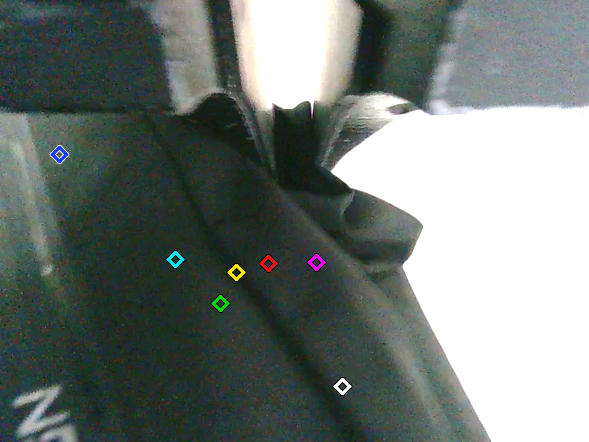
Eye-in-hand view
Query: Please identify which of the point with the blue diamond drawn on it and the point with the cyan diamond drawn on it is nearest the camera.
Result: The point with the cyan diamond drawn on it
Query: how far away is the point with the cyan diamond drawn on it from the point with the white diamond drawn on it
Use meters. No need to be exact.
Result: 0.06 m
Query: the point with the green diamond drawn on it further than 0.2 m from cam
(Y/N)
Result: N
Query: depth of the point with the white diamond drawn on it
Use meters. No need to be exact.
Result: 0.10 m
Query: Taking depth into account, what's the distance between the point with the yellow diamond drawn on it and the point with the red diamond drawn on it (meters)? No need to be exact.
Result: 0.01 m
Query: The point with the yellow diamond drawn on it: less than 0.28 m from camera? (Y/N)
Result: Y
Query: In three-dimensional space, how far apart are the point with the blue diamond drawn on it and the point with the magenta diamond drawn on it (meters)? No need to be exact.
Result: 0.11 m
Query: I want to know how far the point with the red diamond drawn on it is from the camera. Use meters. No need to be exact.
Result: 0.11 m
